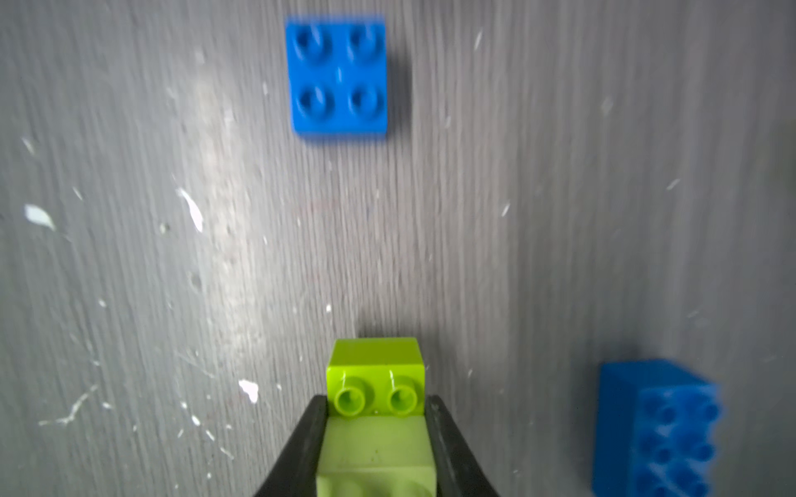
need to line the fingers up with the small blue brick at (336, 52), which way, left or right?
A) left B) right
A
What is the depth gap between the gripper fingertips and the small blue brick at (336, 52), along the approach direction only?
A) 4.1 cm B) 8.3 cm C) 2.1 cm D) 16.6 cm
A
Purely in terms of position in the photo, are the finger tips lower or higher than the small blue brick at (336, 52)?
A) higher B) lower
B
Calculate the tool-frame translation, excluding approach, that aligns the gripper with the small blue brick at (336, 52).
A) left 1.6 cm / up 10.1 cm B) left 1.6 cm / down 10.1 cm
A
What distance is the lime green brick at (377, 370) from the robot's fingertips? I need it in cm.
1.7 cm
